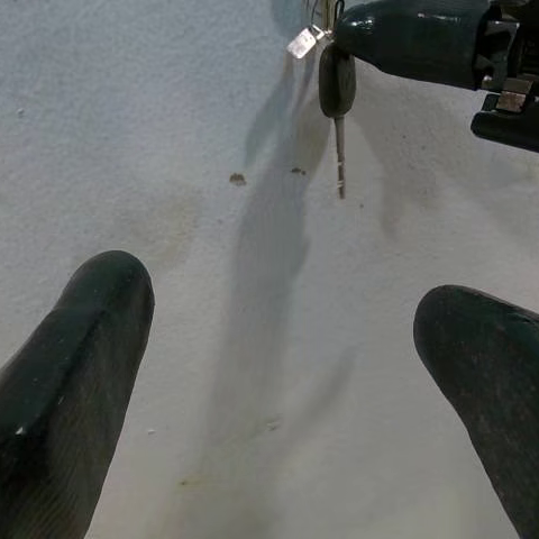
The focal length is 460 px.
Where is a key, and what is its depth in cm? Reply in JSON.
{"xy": [337, 67], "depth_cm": 22.2}
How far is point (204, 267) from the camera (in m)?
0.265
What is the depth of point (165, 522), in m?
0.348
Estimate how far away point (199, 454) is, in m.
0.328
